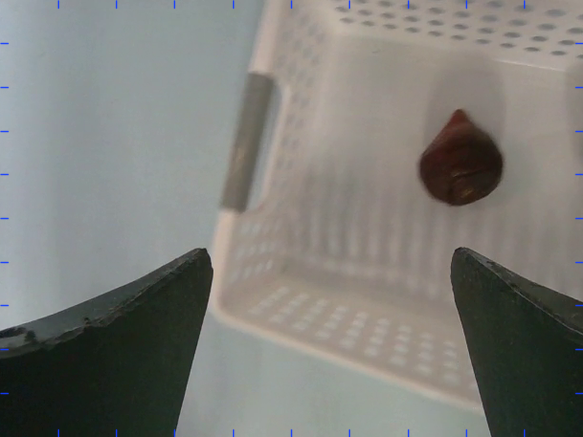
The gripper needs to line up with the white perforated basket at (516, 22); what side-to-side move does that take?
Right: 10.2 cm.
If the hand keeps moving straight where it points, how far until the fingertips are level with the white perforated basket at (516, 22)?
14.1 cm.
